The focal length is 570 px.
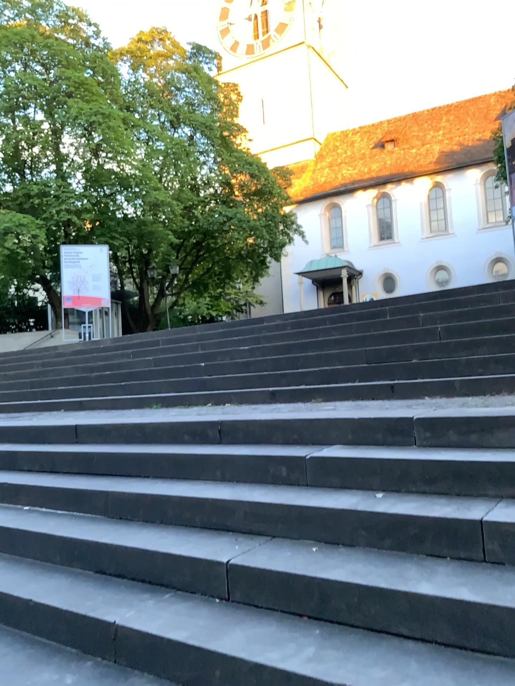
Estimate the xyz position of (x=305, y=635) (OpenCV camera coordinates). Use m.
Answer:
(0.15, 0.94, 1.79)

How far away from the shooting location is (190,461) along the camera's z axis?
128 inches

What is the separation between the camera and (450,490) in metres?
2.28

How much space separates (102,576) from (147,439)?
1351 millimetres

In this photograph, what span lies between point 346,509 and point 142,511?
113cm

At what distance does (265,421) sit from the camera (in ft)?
11.0

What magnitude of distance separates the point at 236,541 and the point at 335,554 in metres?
0.48

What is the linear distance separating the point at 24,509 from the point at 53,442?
3.33ft

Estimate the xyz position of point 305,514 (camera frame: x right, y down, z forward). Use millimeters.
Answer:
(205, 744, 2381)

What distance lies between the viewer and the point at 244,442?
10.8ft

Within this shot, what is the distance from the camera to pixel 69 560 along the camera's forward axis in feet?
8.85

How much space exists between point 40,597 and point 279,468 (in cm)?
119

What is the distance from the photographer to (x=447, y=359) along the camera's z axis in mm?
4594

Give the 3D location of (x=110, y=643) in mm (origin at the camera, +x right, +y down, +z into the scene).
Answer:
(-529, 1112, 2072)

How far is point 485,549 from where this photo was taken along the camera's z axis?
197 cm

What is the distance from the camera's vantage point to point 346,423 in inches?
122

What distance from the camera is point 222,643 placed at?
178 centimetres

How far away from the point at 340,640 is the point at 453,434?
1.28 metres
